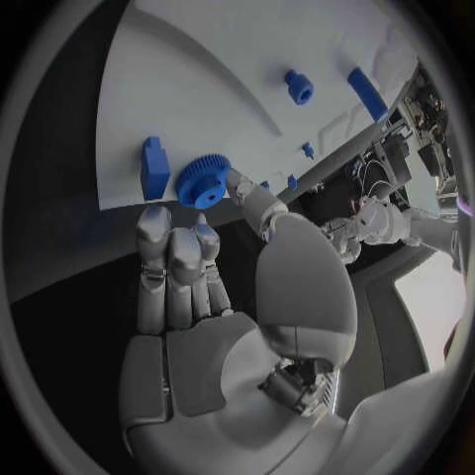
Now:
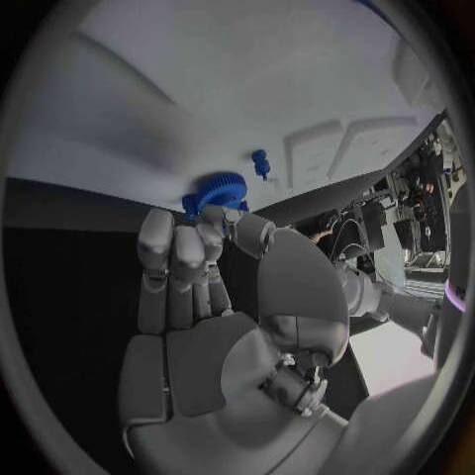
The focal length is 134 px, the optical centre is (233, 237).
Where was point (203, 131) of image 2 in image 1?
[283, 145]
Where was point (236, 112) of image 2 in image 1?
[298, 132]
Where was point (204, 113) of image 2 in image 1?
[286, 137]
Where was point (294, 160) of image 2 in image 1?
[324, 142]
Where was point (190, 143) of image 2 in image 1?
[275, 152]
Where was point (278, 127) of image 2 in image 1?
[315, 130]
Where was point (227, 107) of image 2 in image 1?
[296, 132]
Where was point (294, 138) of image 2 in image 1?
[323, 131]
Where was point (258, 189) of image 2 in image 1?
[301, 164]
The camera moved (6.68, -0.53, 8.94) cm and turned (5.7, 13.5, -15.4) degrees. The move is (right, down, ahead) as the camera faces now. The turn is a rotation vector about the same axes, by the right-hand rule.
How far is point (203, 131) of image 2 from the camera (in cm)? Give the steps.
Match in image 1: (283, 145)
Lens distortion: too large to triangulate
Estimated depth ≈ 7.8 cm
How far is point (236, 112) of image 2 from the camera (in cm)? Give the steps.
Match in image 1: (298, 132)
Lens distortion: too large to triangulate
Estimated depth ≈ 7.0 cm
